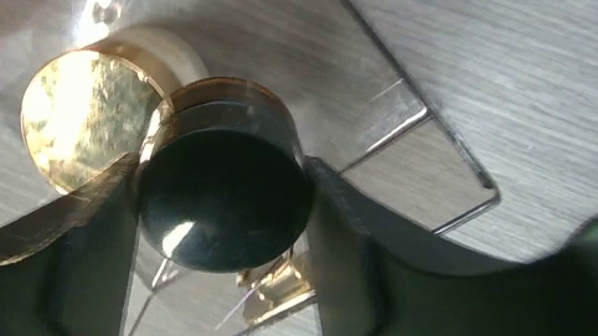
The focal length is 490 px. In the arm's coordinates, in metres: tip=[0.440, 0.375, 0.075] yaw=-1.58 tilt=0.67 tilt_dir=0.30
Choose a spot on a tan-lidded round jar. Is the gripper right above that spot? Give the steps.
Tan-lidded round jar: pixel (89, 117)
Going straight down, the gripper lands at: (221, 164)
Error right in the picture: about -0.043 m
Error up in the picture: about 0.012 m
Picture right, in the arm's axes = (cos(yaw), sin(yaw)) = (cos(-1.58), sin(-1.58)) = (-0.009, -1.000)
Picture up, in the arm's axes = (-sin(yaw), cos(yaw)) = (1.000, -0.009)
Move = error right * picture right + error up * picture up = -0.043 * (-0.009, -1.000) + 0.012 * (1.000, -0.009) = (0.012, 0.043) m
New position = tip + move = (0.440, 0.375) + (0.012, 0.043) = (0.452, 0.418) m
Length of the move = sqrt(0.012^2 + 0.043^2) = 0.045 m
Lined up (within 0.02 m)? 0.045 >= 0.02, so no
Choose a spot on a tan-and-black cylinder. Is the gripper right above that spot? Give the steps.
Tan-and-black cylinder: pixel (225, 196)
Going straight down, the gripper lands at: (221, 164)
Error right in the picture: about 0.008 m
Error up in the picture: about 0.001 m
Picture right, in the arm's axes = (cos(yaw), sin(yaw)) = (cos(-1.58), sin(-1.58)) = (-0.009, -1.000)
Picture up, in the arm's axes = (-sin(yaw), cos(yaw)) = (1.000, -0.009)
Move = error right * picture right + error up * picture up = 0.008 * (-0.009, -1.000) + 0.001 * (1.000, -0.009) = (0.001, -0.008) m
New position = tip + move = (0.440, 0.375) + (0.001, -0.008) = (0.441, 0.367) m
Length of the move = sqrt(0.001^2 + (-0.008)^2) = 0.008 m
Lined up (within 0.02 m)? 0.008 < 0.02, so yes
